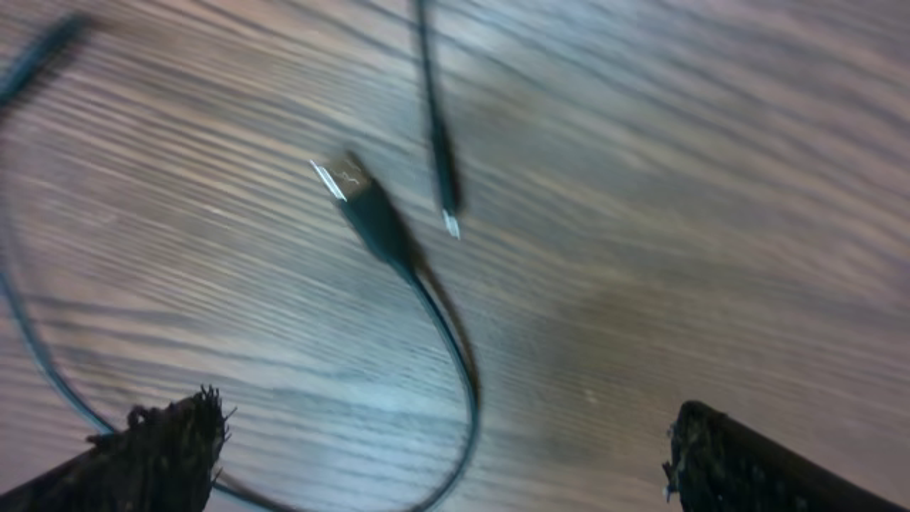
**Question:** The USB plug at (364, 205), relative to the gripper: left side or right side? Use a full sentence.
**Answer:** From the hand's current position, the USB plug at (364, 205) is to the left.

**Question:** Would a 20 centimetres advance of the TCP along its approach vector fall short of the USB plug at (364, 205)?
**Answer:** no

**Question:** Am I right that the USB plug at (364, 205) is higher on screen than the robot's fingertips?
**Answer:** Yes.

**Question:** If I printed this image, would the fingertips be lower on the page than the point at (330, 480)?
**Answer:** No.

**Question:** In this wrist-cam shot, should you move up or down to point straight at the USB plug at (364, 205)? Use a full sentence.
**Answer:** Going by the hand-eye camera, the hand must shift toward the USB plug at (364, 205) up.

